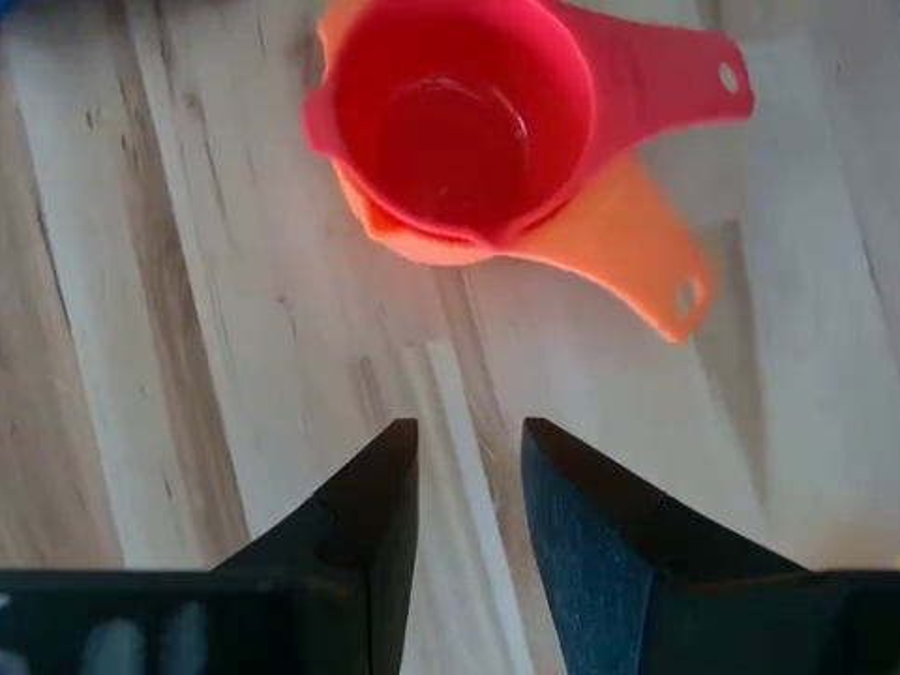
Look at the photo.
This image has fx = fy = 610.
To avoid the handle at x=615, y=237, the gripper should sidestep left.
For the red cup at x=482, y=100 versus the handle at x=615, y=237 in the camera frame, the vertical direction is up.
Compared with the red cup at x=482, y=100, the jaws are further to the left in the image.
